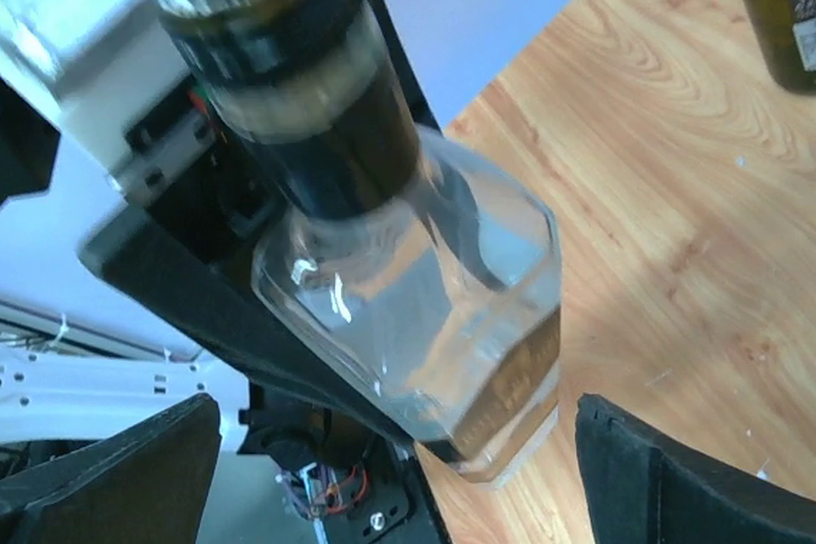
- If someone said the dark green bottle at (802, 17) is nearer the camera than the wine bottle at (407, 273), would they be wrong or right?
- wrong
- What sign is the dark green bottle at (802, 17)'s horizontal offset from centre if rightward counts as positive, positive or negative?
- positive
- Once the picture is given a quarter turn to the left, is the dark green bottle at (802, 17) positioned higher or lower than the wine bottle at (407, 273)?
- higher
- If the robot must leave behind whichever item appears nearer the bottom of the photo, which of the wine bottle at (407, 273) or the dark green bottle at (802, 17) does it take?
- the dark green bottle
